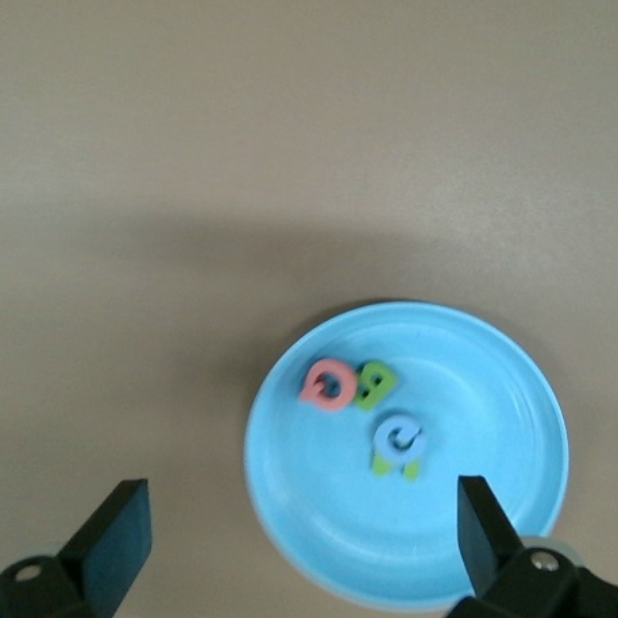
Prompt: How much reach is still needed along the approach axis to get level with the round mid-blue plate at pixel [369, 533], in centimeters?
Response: 16.6 centimeters.

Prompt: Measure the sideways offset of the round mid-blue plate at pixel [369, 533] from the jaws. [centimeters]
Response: 3.3 centimeters to the right.

